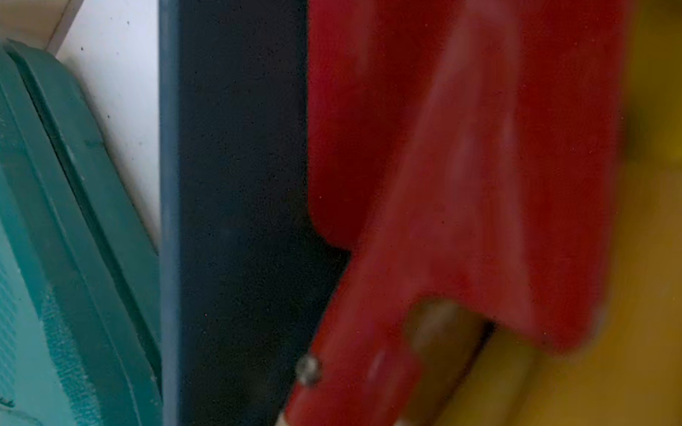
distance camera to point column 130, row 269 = 17 centimetres
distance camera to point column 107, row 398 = 14 centimetres
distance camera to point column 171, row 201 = 9 centimetres
